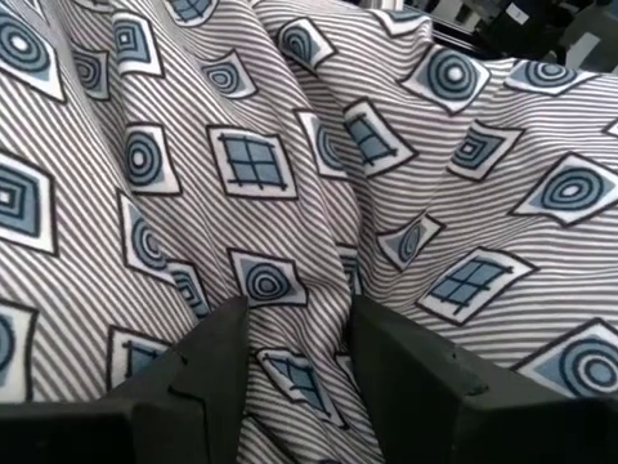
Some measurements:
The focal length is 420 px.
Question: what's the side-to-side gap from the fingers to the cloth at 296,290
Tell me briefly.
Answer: Maybe 0.1 centimetres left.

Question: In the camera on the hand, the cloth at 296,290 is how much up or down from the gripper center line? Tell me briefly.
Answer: A correction of 0.8 centimetres up.

